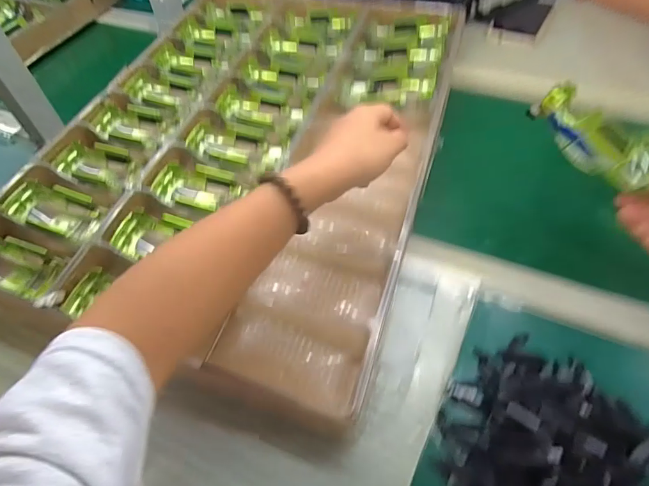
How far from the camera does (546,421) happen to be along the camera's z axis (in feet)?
1.05

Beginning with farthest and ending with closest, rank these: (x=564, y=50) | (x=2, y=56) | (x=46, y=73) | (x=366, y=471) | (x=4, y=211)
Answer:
1. (x=46, y=73)
2. (x=564, y=50)
3. (x=2, y=56)
4. (x=4, y=211)
5. (x=366, y=471)

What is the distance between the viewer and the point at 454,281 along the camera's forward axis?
1.389 ft

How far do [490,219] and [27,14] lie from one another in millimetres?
896

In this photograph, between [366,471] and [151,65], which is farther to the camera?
[151,65]

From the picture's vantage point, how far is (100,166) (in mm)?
506

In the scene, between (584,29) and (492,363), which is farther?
(584,29)

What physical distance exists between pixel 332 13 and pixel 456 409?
0.63m

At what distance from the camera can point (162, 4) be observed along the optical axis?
699 millimetres

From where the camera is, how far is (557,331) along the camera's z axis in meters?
0.39

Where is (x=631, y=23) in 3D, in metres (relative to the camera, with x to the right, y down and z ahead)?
(0.457, -0.328, 0.657)

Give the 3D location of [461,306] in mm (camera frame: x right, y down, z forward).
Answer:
(134, 64, 406)

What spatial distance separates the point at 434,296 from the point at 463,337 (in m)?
0.05

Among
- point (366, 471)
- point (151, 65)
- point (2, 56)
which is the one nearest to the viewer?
point (366, 471)

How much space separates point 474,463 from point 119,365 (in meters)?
0.28

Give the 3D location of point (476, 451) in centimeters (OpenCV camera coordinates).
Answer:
(12.0, 16.7, 32.4)

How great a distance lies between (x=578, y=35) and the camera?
0.66 meters

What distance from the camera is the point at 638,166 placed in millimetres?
490

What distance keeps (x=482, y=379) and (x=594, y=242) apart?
241mm

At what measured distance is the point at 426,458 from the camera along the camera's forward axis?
1.065ft

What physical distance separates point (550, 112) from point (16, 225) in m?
0.56

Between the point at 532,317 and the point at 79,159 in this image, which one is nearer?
the point at 532,317

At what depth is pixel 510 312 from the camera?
15.75 inches
